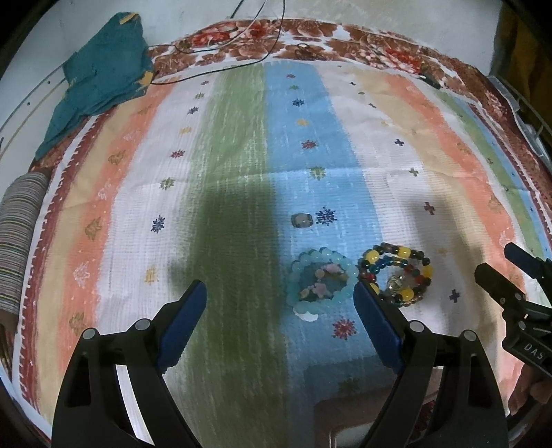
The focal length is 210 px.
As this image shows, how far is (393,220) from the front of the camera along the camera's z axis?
8.57 inches

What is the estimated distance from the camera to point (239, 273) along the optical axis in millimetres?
193

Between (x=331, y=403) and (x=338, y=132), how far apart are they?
33.6 cm

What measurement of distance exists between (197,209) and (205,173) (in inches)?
2.13

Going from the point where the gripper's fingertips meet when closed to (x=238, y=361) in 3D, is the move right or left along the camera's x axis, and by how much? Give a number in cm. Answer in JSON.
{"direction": "left", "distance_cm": 3.5}

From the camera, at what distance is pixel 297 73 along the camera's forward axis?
386 millimetres

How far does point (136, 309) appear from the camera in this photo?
0.170m

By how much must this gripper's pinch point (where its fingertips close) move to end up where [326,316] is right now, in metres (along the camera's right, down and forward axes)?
(0.042, 0.046, 0.045)

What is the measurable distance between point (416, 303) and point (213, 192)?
0.256 m

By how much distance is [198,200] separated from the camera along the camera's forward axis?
23.0 cm

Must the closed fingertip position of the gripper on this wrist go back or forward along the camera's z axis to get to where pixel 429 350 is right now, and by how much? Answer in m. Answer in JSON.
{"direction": "back", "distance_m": 0.077}

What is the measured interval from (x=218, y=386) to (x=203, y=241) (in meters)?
0.142

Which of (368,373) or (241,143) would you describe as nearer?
(368,373)

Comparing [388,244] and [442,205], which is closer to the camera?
[388,244]

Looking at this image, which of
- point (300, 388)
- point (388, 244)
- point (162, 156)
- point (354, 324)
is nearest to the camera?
point (300, 388)

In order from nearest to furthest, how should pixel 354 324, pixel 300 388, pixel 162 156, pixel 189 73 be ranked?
1. pixel 300 388
2. pixel 354 324
3. pixel 162 156
4. pixel 189 73

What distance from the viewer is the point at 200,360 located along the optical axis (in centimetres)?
15.1

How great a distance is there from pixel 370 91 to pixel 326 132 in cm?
21.4

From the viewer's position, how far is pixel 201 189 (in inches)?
9.36

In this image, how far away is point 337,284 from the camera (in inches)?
7.46

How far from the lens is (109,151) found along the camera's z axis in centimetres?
28.5

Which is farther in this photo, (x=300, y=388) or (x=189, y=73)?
(x=189, y=73)

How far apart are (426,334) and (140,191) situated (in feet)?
1.026

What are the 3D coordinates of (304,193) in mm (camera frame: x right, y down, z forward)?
(28, -38, 236)

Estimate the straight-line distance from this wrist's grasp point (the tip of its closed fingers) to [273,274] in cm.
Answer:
6.4

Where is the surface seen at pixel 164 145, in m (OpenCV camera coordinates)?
(-0.178, -0.127, 0.277)

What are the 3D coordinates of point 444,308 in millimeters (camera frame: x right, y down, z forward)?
(181, 89, 169)
